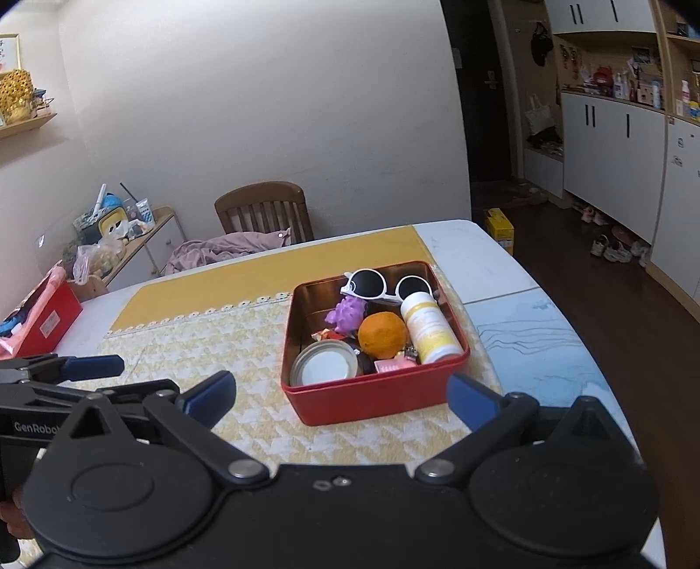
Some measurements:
[request] I'd like the distance from the camera to the surface at (387, 121). Reply in plain English.
[reply] From where the picture was taken, the surface at (387, 121) is about 45.1 inches away.
[request] So how far away from us is the surface at (410, 402) in this picture? Reply in plain English.
[reply] The image puts the surface at (410, 402) at a depth of 12.1 inches.
[request] Distance from the surface at (428, 62) to the surface at (148, 154)? Reply in plain English.
[reply] The estimated distance from the surface at (428, 62) to the surface at (148, 154) is 48.2 inches.
